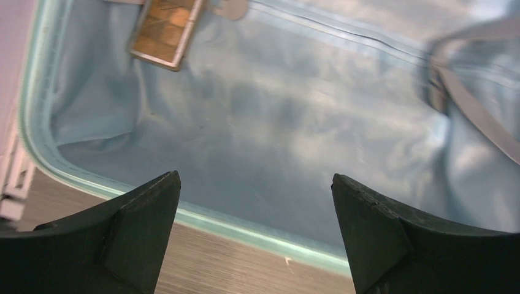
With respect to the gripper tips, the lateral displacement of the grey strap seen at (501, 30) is 24 cm right.
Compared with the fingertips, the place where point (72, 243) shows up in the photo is lower.
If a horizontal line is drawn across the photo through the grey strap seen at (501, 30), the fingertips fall below it.
